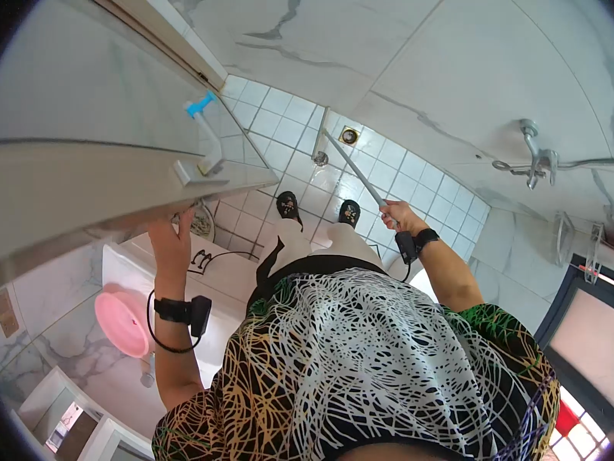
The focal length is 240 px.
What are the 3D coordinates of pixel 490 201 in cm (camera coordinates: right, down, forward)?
(117.5, -18.8, 117.9)

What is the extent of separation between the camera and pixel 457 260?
38.9 cm

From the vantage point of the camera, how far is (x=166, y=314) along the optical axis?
12.25 inches

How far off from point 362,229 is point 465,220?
75.5 centimetres

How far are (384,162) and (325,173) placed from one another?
0.36 meters

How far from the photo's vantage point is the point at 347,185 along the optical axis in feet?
4.35

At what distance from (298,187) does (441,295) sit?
104.9 cm

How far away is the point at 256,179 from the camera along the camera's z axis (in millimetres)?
1292

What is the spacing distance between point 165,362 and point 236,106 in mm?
1322

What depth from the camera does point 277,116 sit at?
1.22 metres

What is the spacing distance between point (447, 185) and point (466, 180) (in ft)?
0.46

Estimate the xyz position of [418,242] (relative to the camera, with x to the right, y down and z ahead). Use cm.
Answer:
(24.2, 2.6, 47.3)

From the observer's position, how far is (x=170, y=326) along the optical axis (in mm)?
309

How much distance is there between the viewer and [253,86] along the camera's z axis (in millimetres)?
1177

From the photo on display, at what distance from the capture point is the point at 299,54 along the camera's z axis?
705mm

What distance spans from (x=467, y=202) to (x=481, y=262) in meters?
0.42

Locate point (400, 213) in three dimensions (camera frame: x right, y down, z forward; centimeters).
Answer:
(22.7, -4.1, 54.1)

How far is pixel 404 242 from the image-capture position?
46.8cm
